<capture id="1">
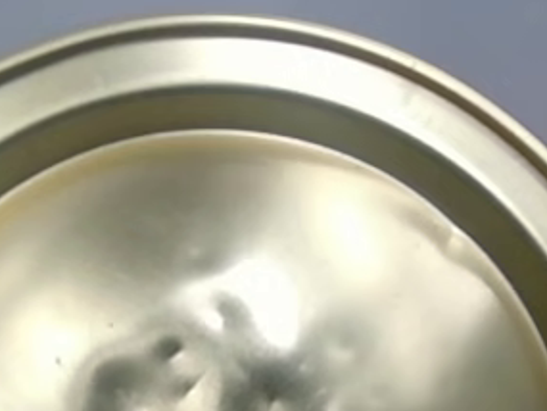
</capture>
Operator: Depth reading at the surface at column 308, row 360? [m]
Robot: 0.148 metres
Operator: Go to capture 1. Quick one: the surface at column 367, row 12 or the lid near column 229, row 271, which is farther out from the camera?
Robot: the surface at column 367, row 12
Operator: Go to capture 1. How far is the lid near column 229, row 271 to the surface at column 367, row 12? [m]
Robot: 0.240 metres
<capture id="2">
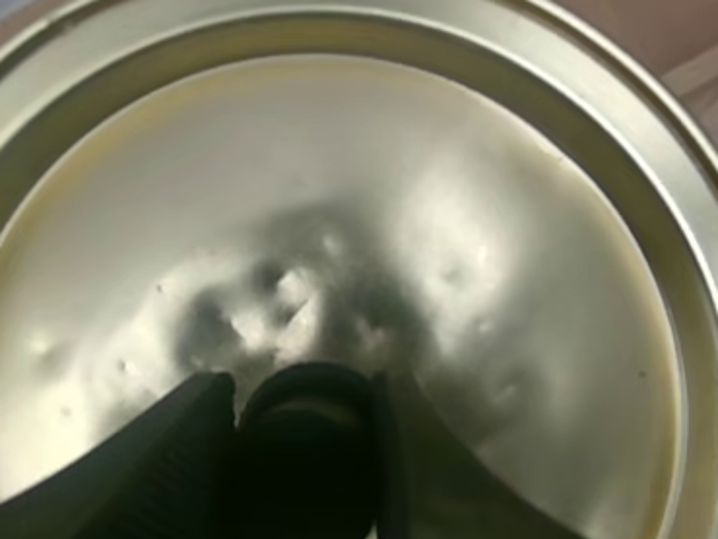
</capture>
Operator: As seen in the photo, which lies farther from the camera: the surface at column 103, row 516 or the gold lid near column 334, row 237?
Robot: the gold lid near column 334, row 237
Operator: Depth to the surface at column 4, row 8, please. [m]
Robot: 0.275 metres
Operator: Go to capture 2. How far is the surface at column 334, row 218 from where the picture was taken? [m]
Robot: 0.151 metres
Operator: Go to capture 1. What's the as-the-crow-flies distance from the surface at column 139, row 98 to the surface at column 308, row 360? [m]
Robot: 0.062 metres
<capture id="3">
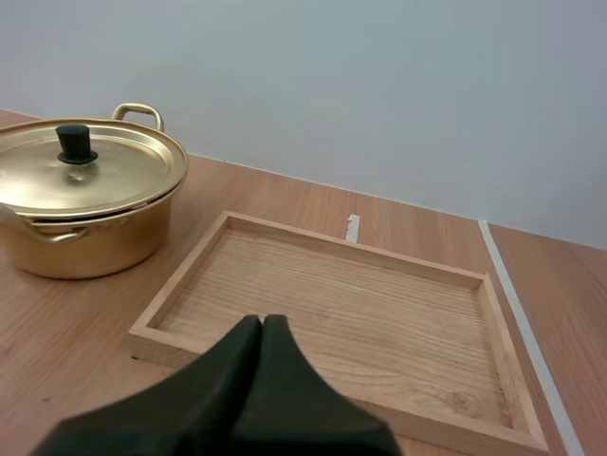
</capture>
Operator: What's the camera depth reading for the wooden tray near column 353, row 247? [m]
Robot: 0.346 metres
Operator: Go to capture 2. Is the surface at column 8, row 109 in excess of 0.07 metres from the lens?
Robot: yes
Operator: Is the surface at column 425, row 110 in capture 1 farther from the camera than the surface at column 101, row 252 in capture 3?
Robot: no
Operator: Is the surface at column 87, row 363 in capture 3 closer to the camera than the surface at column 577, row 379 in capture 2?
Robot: no
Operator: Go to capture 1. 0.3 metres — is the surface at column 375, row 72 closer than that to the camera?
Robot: yes
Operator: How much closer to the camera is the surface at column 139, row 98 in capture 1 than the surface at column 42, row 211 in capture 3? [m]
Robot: 0.083 metres
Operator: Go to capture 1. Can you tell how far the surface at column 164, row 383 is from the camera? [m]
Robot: 0.146 metres
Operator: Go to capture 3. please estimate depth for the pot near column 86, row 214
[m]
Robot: 0.240 metres
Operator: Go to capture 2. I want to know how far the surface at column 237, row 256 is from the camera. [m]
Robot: 0.151 metres
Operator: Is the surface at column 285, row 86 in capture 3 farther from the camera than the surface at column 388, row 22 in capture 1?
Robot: yes
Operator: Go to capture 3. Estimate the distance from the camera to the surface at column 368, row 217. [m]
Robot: 0.441 metres
